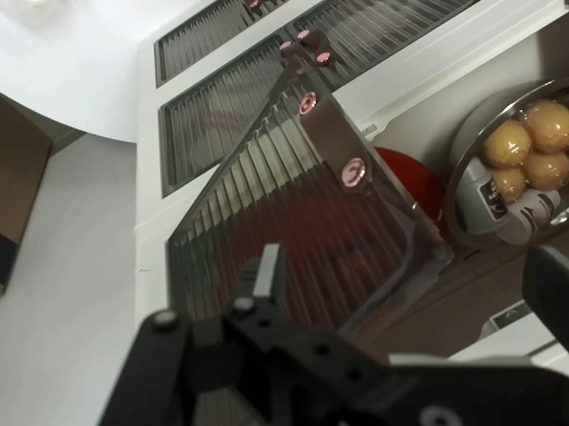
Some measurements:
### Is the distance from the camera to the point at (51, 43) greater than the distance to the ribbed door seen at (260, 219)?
yep

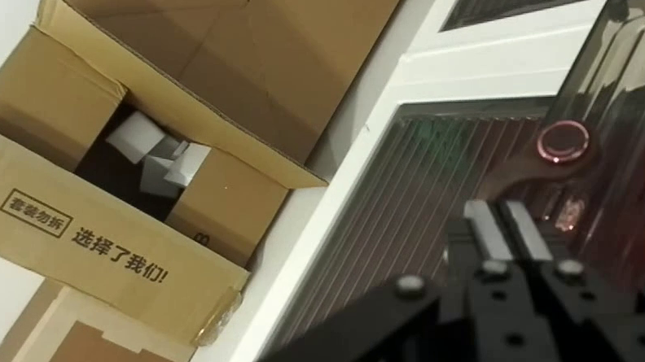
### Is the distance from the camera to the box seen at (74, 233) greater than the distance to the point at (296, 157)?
nope

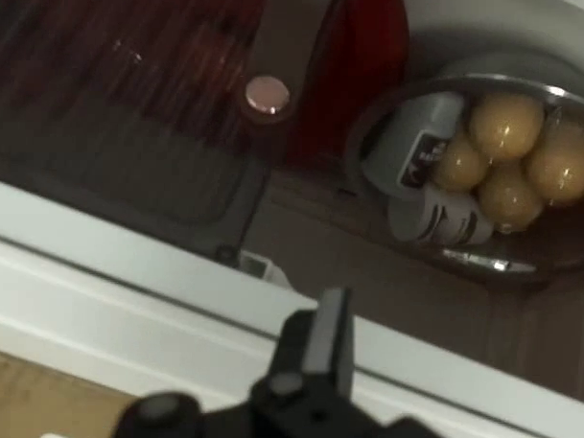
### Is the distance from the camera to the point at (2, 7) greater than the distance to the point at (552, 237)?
nope

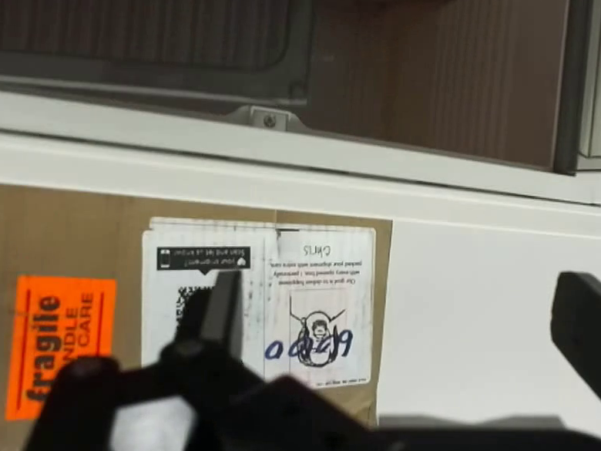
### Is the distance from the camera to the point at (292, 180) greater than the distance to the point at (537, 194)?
nope

